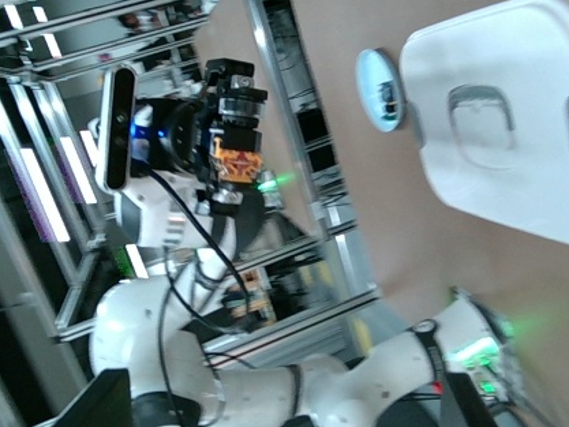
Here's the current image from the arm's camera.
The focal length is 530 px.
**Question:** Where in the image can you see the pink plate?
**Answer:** pink plate not visible

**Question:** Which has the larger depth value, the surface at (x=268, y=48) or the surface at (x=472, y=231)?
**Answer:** the surface at (x=268, y=48)

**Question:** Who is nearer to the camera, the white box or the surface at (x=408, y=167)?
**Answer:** the white box

